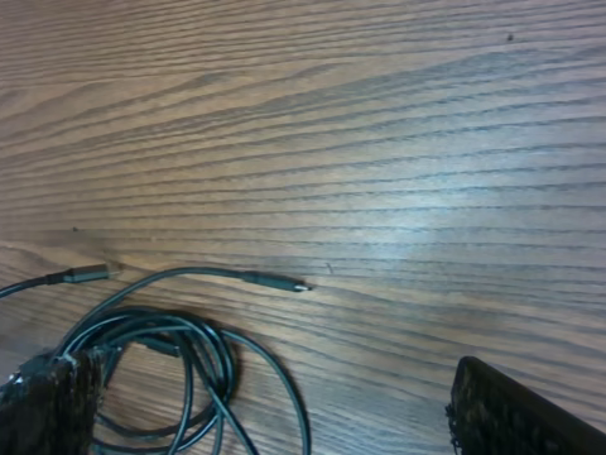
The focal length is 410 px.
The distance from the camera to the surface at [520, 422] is 7 cm.
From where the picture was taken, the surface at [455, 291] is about 20 cm away.
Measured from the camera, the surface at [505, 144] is 20 cm away.
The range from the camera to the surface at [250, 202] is 24 cm.
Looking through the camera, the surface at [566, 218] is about 19 cm away.
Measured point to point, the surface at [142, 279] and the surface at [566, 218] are 23 cm apart.
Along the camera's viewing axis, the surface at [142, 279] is 26 cm out.
